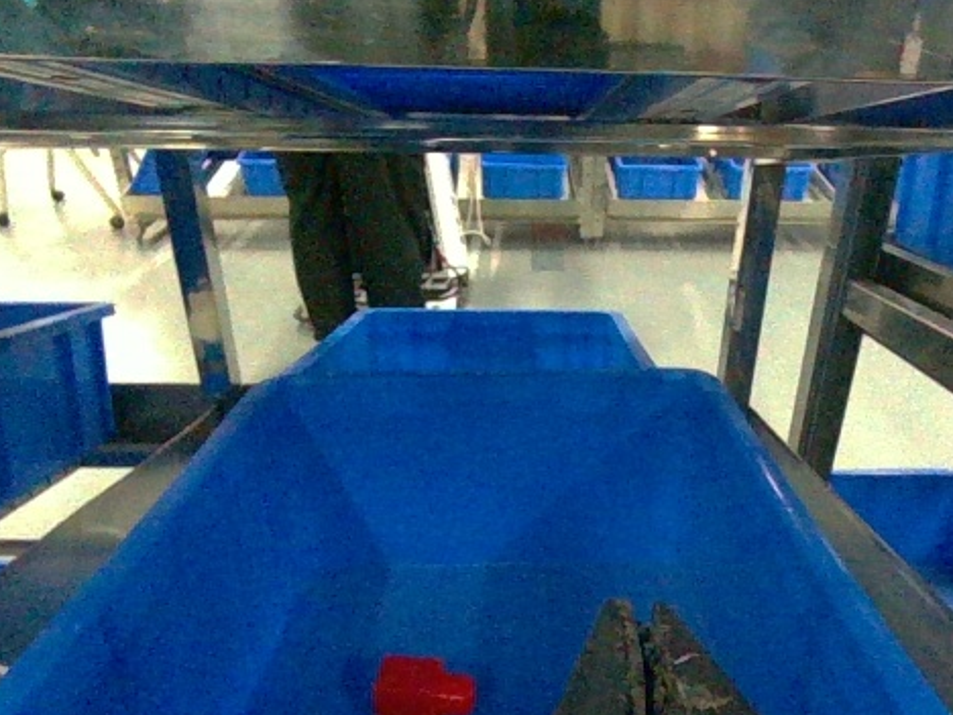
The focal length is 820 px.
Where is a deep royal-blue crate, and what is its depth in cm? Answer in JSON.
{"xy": [381, 341], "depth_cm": 101.0}
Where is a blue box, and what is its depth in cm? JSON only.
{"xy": [15, 406], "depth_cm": 84.1}
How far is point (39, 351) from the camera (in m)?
0.876
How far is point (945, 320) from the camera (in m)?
0.778
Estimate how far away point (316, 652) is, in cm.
55.1
